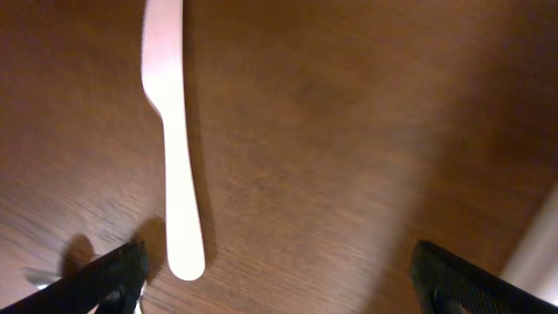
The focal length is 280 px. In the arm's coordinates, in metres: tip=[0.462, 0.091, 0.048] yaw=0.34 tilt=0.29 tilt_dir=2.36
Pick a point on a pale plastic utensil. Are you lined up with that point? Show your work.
Pale plastic utensil: at (161, 46)
Going straight down, the gripper lands at: (292, 200)
Offset right in the picture ≈ -0.067 m
Offset up in the picture ≈ 0.078 m
Picture right, in the arm's axes = (cos(yaw), sin(yaw)) = (cos(0.34), sin(0.34)) = (0.943, 0.333)
Picture up, in the arm's axes = (-sin(yaw), cos(yaw)) = (-0.333, 0.943)
Move = offset right × picture right + offset up × picture up = -0.067 × (0.943, 0.333) + 0.078 × (-0.333, 0.943) = (-0.089, 0.051) m
Target = tip + move = (0.462, 0.091) + (-0.089, 0.051) = (0.373, 0.142) m
Distance to move = √((-0.089)² + 0.051²) = 0.103 m
Lined up (within 0.02 m)? 0.103 ≥ 0.02, so no
